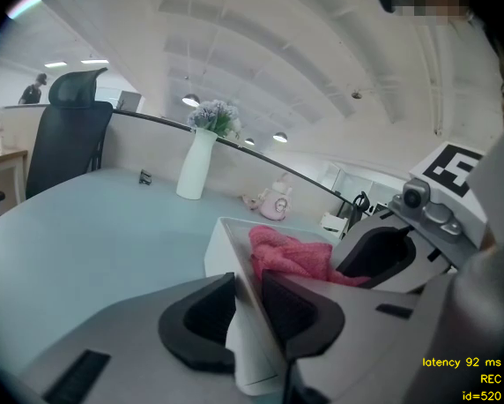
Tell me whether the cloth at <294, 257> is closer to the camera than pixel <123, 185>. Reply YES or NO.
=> YES
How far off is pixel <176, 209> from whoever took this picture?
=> about 13.0 in
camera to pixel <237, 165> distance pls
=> about 25.7 in
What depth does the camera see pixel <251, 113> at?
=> about 184.7 in
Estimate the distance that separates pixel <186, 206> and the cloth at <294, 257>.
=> about 13.9 in
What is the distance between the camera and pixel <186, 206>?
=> about 14.6 in
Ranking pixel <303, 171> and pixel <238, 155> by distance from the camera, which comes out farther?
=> pixel <303, 171>
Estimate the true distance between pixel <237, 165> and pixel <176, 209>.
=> about 15.9 in
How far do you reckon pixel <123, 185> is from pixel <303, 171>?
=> about 194.1 in
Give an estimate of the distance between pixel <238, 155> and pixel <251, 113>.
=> about 205.1 in
